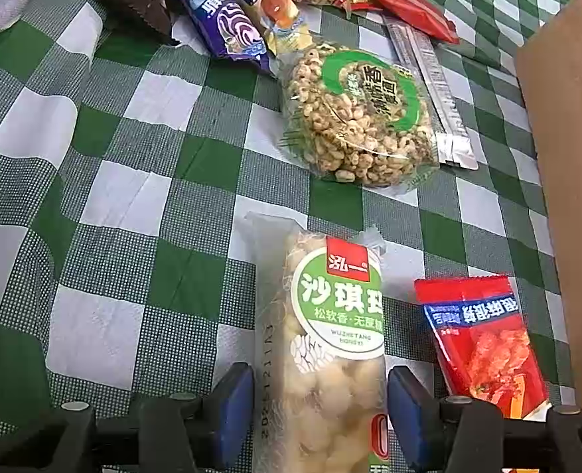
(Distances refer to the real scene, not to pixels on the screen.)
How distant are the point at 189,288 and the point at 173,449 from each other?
0.103 metres

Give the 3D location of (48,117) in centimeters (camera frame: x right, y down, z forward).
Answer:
(-9.2, -4.5, 16.6)

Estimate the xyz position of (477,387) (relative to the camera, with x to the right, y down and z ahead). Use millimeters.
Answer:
(76, 62, 186)

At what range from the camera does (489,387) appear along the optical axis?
0.188 metres

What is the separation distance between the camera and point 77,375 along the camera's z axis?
0.476 ft

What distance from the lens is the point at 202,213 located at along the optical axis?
19.8cm

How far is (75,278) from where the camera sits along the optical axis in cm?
16.2

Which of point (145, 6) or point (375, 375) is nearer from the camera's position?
point (375, 375)

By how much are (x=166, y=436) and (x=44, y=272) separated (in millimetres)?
90

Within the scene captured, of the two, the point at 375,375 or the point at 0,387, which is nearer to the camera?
the point at 0,387

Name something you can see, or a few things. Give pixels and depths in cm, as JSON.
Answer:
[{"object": "green label", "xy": [330, 345], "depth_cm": 15.0}, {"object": "small red packet", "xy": [413, 6], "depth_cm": 33.5}, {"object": "silver bar", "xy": [433, 79], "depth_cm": 30.8}, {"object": "round puffed-grain cake", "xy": [360, 113], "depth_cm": 23.0}]

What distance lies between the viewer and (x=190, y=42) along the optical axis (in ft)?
0.817

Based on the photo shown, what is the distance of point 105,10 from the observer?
21.1cm

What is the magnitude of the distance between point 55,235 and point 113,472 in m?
0.081

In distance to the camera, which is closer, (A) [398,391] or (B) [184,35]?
(A) [398,391]

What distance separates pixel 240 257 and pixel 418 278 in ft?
0.255

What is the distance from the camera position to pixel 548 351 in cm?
23.6

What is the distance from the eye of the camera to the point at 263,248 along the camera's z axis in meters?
0.188
